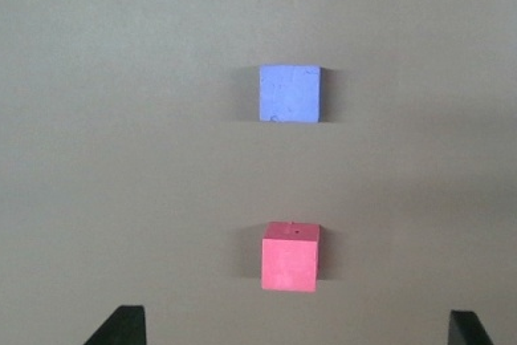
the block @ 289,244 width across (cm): 6
